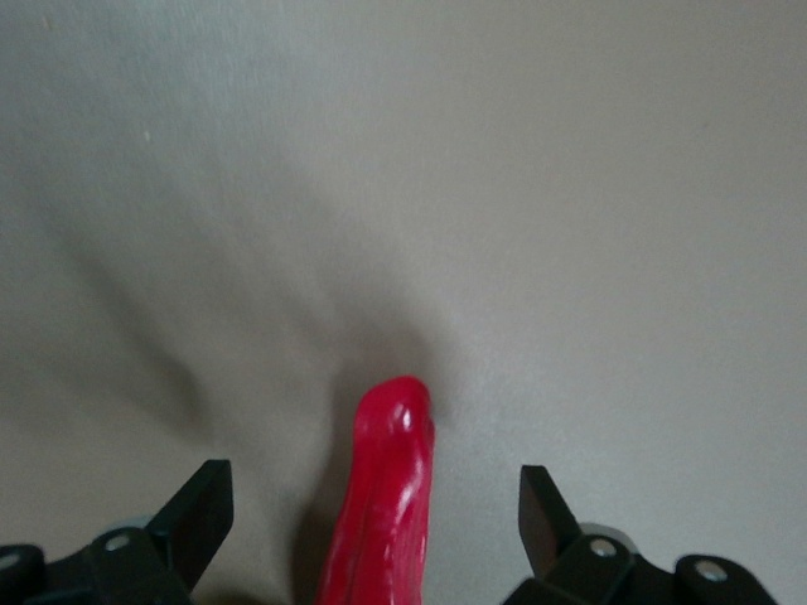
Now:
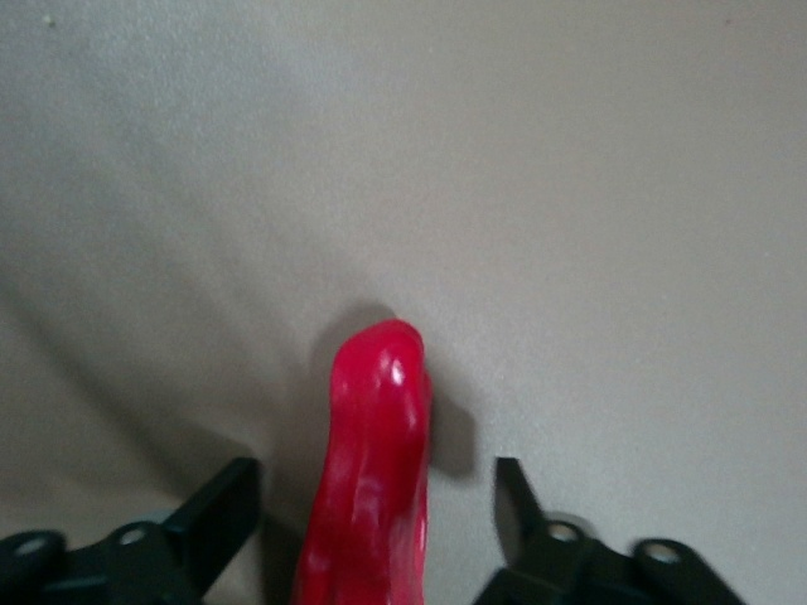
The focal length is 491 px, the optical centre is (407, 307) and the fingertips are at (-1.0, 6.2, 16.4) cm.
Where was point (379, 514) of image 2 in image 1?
[387, 534]
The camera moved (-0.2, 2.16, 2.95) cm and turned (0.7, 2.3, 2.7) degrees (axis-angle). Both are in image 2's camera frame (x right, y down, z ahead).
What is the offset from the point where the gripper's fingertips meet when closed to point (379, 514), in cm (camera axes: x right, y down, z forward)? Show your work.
Same point in image 1: (387, 534)
Lens distortion: small
Corrected for the turn = (387, 534) rotated by (-0.7, -2.3, -2.7) degrees = (378, 543)
Parallax in y = 543 − 514 = 29 px
Pixels from centre = 543 − 307 = 236 px
Depth = (focal length × move down − pixels from centre × move ahead) / parallax = (491 × 2.16 − 236 × 2.95) / 29 = (1060.56 − 696.2) / 29 = 364.36 / 29 = 12.6 cm
Right of the camera = (x − centre x) × depth / focal length = (379 − 407) × 12.6 / 491 = -0.7 cm
Down from the camera = (y − centre y) × depth / focal length = (514 − 307) × 12.6 / 491 = 5.3 cm
Offset = (right, down, depth) − fingertips = (-0.7, 5.3, 12.6) − (-1.0, 6.2, 16.4) = (0.3, -0.9, -3.8) cm
Between the fingers? maybe
